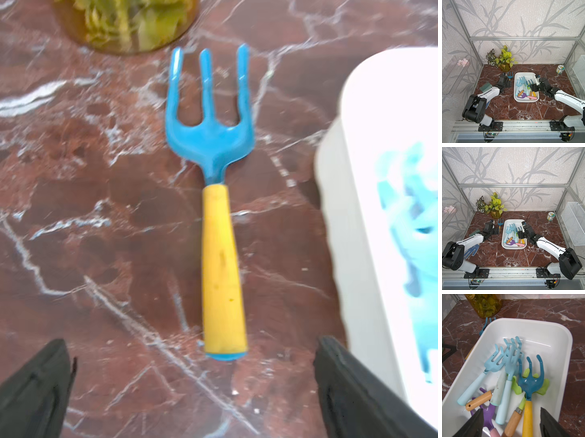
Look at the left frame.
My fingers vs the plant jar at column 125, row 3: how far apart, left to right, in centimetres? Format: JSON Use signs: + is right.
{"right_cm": -5.5}
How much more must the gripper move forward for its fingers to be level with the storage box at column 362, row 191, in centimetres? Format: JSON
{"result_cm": 5.7}
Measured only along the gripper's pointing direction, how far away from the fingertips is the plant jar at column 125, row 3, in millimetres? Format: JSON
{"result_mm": 204}
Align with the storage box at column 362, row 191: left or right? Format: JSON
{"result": "right"}
